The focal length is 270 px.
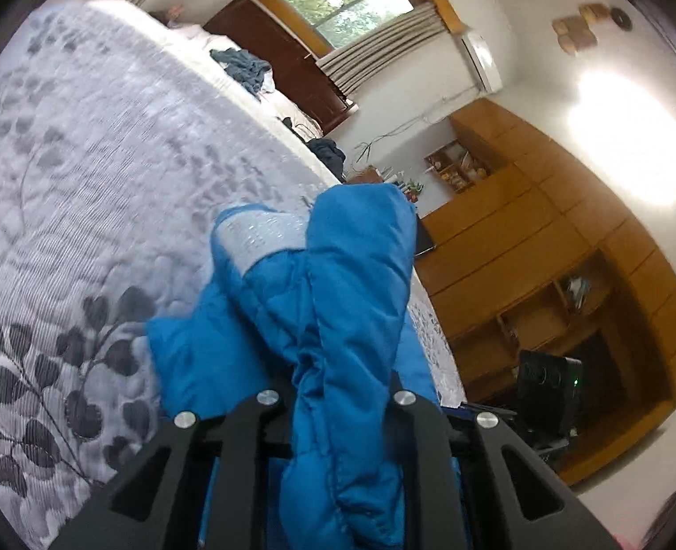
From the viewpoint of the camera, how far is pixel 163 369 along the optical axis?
0.380 ft

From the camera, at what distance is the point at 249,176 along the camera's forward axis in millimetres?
337

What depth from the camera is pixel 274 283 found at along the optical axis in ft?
0.343

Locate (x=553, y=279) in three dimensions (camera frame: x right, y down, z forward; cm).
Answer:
(146.3, 2.1, 142.8)

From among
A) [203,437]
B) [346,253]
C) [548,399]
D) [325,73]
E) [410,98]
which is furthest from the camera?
[410,98]

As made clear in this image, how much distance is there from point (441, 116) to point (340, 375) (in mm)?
3555

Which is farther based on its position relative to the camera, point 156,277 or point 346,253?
point 156,277

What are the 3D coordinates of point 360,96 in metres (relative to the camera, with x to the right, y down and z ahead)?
(0.243, -1.896, 2.442)

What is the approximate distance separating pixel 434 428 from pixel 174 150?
308 mm

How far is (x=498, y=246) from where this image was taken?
1765 mm

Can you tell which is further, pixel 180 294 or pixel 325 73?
pixel 325 73

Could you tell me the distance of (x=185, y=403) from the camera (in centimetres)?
10.6

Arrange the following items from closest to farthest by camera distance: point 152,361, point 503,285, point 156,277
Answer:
point 152,361
point 156,277
point 503,285

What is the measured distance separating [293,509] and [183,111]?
402 millimetres

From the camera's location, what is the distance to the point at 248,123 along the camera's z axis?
429 mm

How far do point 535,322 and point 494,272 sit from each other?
489 mm

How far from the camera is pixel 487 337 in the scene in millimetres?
1762

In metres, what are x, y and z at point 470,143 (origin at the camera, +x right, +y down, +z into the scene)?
(1.557, -1.555, 2.670)

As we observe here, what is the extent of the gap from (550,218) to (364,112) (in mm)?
2146

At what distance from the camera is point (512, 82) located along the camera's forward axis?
2239 millimetres

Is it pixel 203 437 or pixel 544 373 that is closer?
pixel 203 437

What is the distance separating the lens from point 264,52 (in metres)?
1.821

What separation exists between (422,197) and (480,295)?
1858 mm
